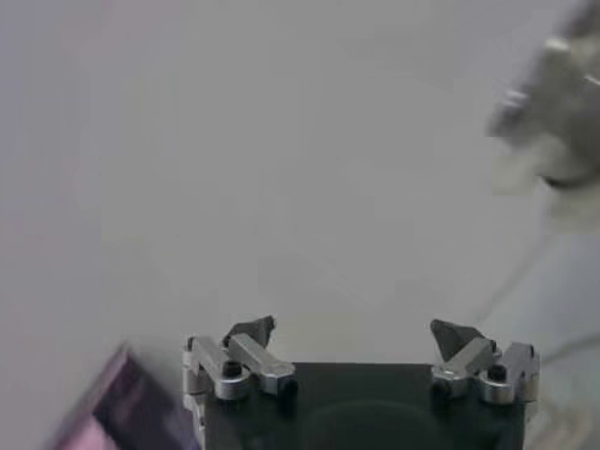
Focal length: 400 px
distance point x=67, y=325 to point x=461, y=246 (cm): 75.5
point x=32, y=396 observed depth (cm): 85.0
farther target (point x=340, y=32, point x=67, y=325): point x=67, y=325
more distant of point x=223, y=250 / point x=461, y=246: point x=223, y=250
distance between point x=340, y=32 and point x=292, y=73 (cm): 10.3
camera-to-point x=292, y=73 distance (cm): 68.2
